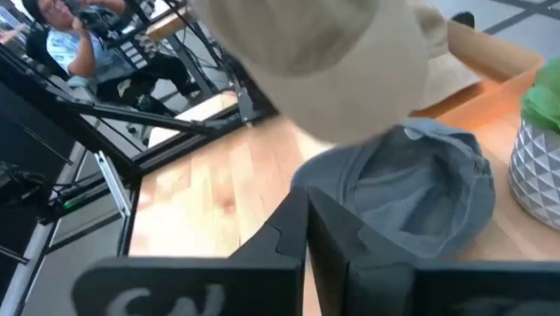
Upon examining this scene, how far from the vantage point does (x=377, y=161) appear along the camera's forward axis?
1.387ft

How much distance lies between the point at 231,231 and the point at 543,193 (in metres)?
0.407

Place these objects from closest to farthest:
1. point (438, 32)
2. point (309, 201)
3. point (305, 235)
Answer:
point (305, 235) → point (309, 201) → point (438, 32)

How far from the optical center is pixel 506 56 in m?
0.417

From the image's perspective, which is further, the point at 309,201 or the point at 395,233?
the point at 395,233

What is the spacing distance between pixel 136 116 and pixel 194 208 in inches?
9.33

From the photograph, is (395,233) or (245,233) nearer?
(395,233)

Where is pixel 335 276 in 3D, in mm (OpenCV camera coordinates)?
(13, 28, 68)

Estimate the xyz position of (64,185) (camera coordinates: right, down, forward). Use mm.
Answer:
(-604, 78, 796)

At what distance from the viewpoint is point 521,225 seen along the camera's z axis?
12.64 inches

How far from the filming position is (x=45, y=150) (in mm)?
3068

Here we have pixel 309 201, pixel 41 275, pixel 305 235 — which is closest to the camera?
pixel 305 235

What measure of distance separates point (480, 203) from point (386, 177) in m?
0.139

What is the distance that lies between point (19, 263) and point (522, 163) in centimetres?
323.6

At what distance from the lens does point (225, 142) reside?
669 mm

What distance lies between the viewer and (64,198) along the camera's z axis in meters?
0.755

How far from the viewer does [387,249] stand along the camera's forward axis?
2.43 inches

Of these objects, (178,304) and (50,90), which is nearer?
(178,304)

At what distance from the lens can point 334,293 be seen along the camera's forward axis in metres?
0.069

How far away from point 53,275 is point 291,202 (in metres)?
2.737

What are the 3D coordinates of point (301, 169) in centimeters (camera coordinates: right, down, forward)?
(3.3, 1.8, 44.3)

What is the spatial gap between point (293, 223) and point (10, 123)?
12.565 ft

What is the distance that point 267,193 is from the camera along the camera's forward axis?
1.676 feet
